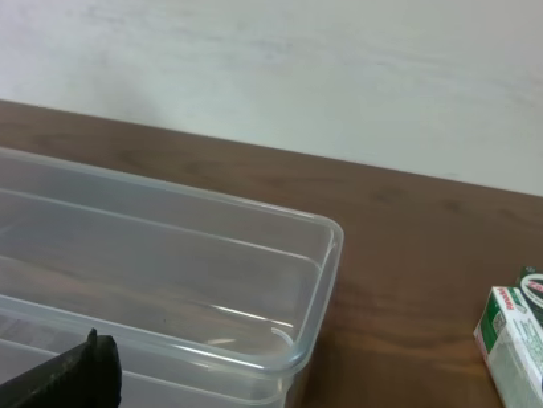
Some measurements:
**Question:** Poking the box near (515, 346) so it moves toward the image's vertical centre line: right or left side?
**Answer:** right

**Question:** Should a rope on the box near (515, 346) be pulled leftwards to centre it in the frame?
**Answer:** yes

